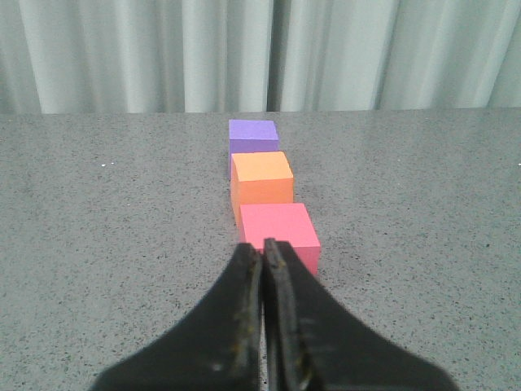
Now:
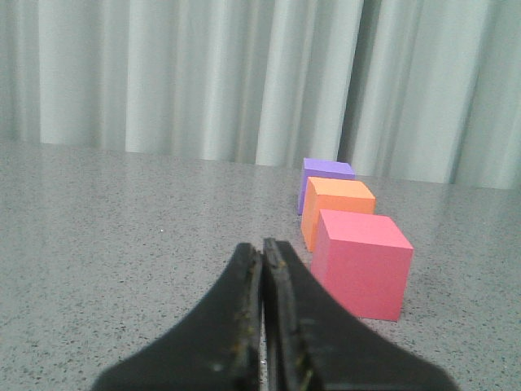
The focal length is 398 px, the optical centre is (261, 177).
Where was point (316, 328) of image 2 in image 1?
on the gripper
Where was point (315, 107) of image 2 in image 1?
[239, 46]
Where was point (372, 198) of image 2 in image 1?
[291, 177]
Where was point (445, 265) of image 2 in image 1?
[358, 222]
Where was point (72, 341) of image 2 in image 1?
[25, 382]
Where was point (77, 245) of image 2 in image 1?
[10, 263]
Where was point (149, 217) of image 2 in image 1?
[79, 210]
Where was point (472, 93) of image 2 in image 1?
[394, 18]
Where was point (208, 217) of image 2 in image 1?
[140, 200]
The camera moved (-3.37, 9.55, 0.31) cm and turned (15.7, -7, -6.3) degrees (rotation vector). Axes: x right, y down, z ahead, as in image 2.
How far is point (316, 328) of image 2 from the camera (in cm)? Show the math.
Same point in image 1: it moves with the camera, so can't triangulate
Depth by eye ~ 7.2 cm
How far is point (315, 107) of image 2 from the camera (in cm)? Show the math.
Same point in image 1: (239, 46)
Lens distortion: small
With the camera's turn undone = (239, 46) rotated by (-15.7, 7, 6.3) degrees = (296, 160)
Parallax in y = 160 - 107 = 53 px
Pixels from centre = 160 - 177 = -17 px
Depth = (focal length * move down - pixels from centre * move ahead) / parallax = (398 * 9.55 - (-17) * 0.31) / 53 = (3800.9 - (-5.27)) / 53 = 3806.17 / 53 = 71.8 cm
